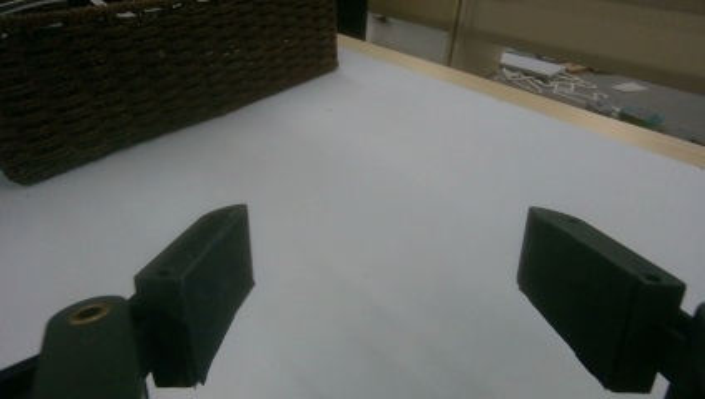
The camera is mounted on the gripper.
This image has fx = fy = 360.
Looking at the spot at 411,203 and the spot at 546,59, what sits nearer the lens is the spot at 411,203.
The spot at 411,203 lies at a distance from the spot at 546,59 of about 212.9 centimetres.
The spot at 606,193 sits 30.5 centimetres from the camera.
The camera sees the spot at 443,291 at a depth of 23.1 centimetres.
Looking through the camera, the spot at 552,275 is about 8.9 centimetres away.
